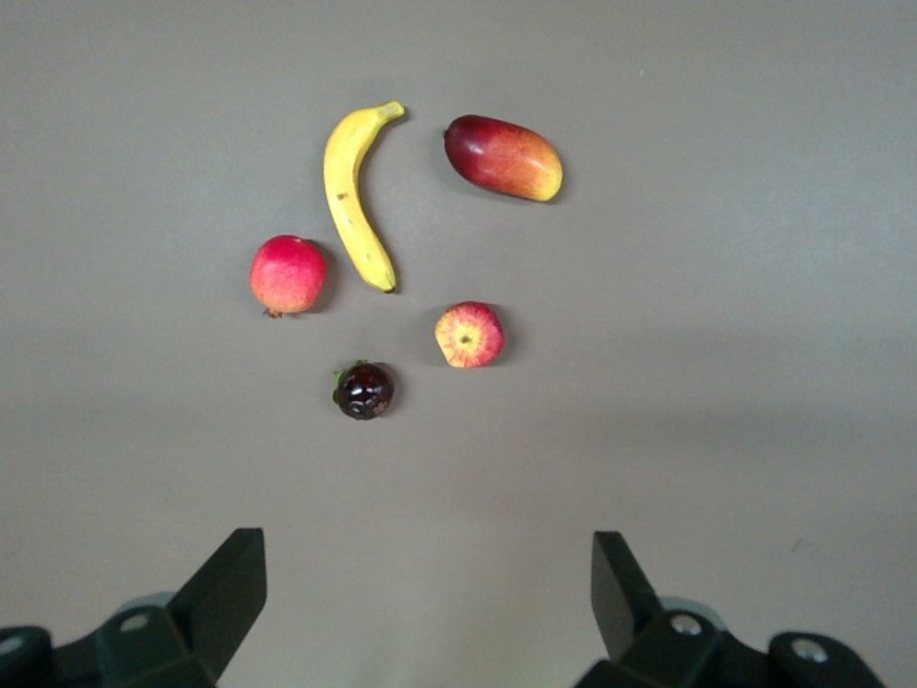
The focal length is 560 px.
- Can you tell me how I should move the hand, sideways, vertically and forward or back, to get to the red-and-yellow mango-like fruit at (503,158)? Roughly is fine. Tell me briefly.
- 5 cm to the right, 21 cm up and 38 cm forward in the hand's frame.
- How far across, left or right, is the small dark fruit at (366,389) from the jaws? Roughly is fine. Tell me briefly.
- 9 cm to the left, approximately.
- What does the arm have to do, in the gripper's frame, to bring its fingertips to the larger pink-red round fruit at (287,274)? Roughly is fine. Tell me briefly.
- Move 16 cm to the left, 10 cm up and 39 cm forward.
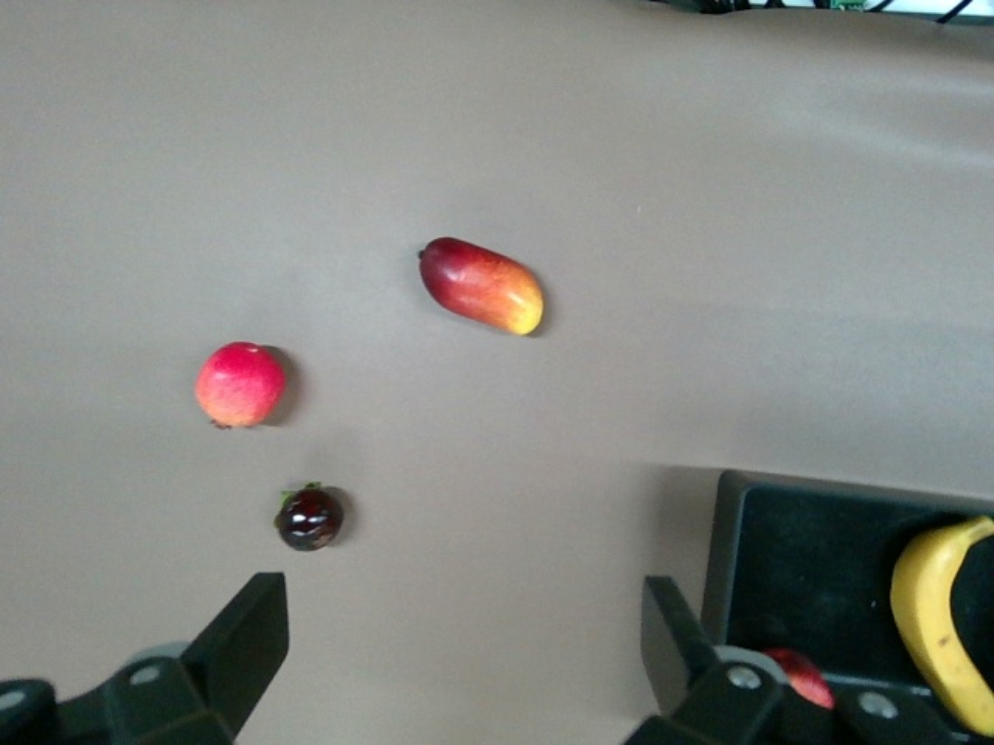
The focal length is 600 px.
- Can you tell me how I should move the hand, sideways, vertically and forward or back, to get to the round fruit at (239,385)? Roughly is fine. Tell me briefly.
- 23 cm to the left, 2 cm up and 38 cm forward in the hand's frame.
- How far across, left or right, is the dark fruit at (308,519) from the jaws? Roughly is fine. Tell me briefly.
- 17 cm to the left, approximately.
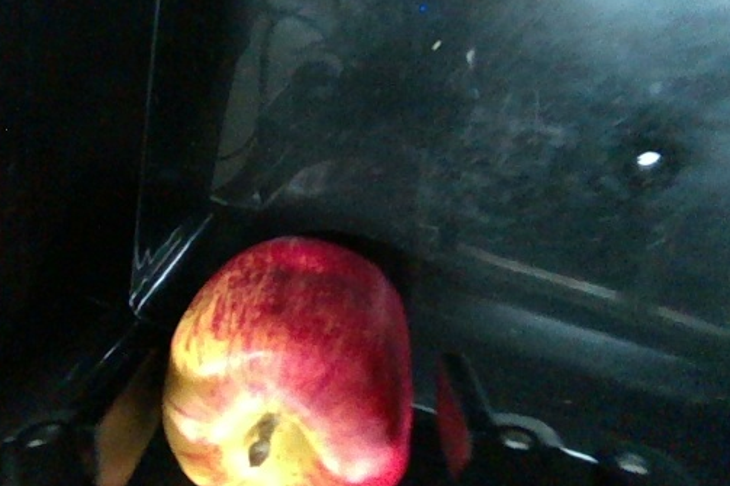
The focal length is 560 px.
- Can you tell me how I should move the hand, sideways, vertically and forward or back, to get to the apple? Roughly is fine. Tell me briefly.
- 0 cm to the left, 2 cm up and 3 cm back in the hand's frame.
